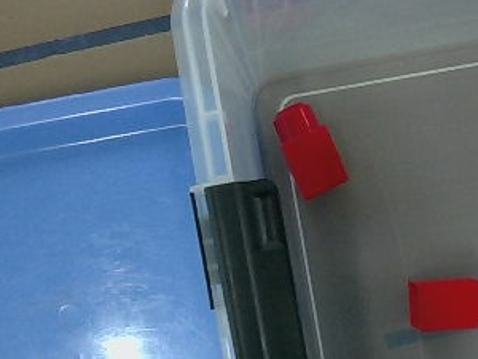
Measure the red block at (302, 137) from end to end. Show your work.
Physical size: about 5.8 cm
Edges: (287, 107), (328, 189)
Size in pixels = sqrt((328 - 287)^2 + (189 - 107)^2) = 92 px
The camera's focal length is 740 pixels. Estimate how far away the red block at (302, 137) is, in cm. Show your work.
Distance from the camera = focal length * physical size / size in pixels = 740 * 5.8 / 92 = 46.7 cm
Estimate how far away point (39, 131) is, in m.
0.471
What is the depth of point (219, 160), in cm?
32.4
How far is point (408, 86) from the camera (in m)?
0.486
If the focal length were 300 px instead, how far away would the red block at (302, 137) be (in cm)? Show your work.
Distance from the camera = focal length * physical size / size in pixels = 300 * 5.8 / 92 = 18.9 cm
